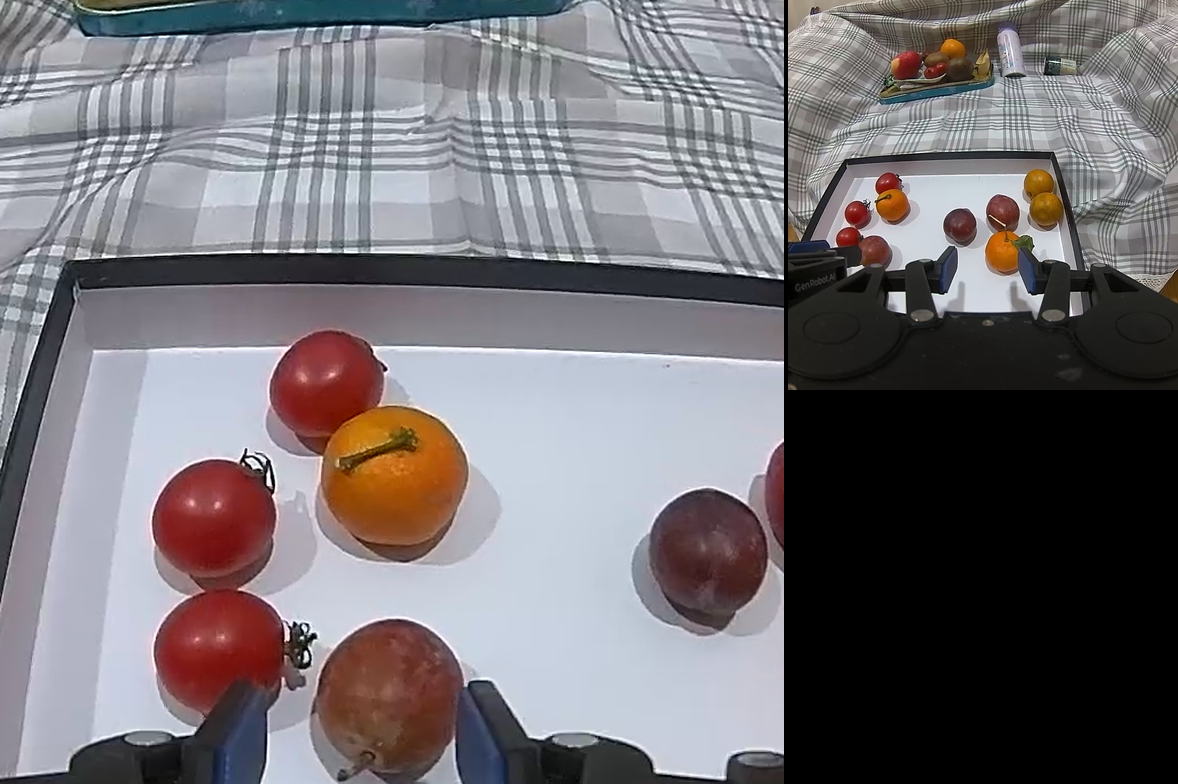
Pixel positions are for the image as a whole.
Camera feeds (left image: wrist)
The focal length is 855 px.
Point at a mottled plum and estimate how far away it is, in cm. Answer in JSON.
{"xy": [386, 698], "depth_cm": 20.9}
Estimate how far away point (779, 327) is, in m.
0.308
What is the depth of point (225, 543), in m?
0.242
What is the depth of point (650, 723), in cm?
23.9
